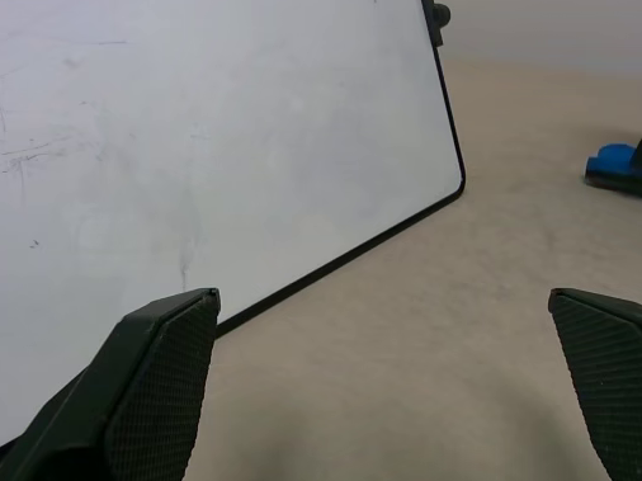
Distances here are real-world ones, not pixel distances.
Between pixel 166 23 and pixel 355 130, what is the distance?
0.10 metres

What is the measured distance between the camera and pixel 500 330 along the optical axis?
187 mm

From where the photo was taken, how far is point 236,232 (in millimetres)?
199

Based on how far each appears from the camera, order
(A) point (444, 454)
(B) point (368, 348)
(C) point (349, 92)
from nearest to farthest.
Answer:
(A) point (444, 454)
(B) point (368, 348)
(C) point (349, 92)

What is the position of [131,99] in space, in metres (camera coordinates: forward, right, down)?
(0.176, -0.066, -0.049)

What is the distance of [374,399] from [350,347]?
0.03 meters

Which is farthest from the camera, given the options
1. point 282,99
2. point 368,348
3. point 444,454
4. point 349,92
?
point 349,92

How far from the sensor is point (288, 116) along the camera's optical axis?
218mm

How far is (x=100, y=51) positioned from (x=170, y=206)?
5.6cm

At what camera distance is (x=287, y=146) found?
21.7cm

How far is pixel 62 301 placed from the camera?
159 millimetres

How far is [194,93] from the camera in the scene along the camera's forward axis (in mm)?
191

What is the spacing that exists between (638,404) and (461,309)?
128mm

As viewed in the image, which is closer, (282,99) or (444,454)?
(444,454)

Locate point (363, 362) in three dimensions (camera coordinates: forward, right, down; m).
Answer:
(0.177, 0.015, 0.044)

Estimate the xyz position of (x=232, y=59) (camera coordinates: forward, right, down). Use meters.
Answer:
(0.202, -0.035, -0.072)

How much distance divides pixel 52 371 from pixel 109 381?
0.359ft

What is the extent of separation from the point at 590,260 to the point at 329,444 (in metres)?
0.15

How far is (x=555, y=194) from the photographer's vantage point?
28.7cm

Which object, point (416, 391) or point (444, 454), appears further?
point (416, 391)

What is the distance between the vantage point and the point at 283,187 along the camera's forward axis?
21.5cm

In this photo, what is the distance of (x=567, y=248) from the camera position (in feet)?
0.78
